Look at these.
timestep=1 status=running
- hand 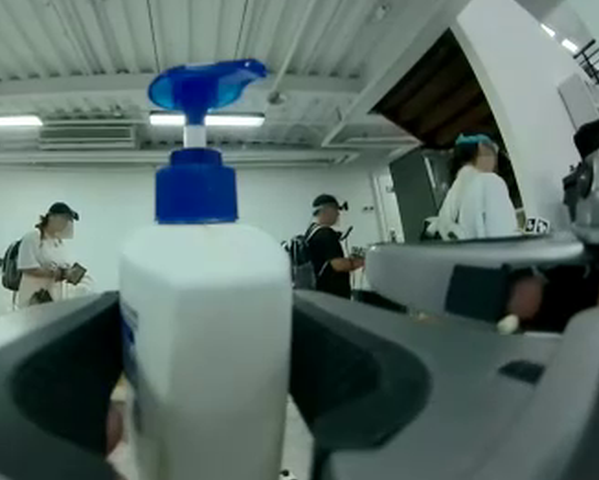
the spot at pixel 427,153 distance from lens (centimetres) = 256
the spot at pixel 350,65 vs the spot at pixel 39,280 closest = spot at pixel 39,280
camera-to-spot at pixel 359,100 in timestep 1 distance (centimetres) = 271
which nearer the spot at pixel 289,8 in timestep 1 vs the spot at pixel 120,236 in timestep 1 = spot at pixel 289,8 in timestep 1
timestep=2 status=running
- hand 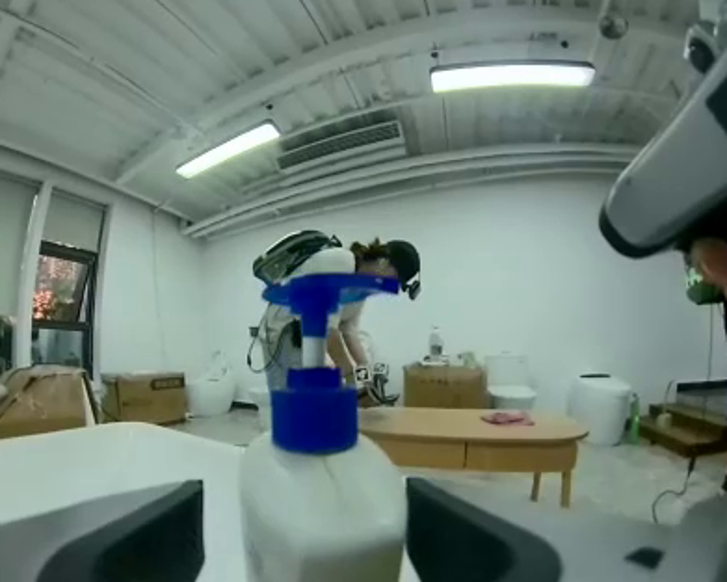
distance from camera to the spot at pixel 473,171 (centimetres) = 290
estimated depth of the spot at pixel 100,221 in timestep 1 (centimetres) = 305
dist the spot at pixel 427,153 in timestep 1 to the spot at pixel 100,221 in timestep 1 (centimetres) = 388
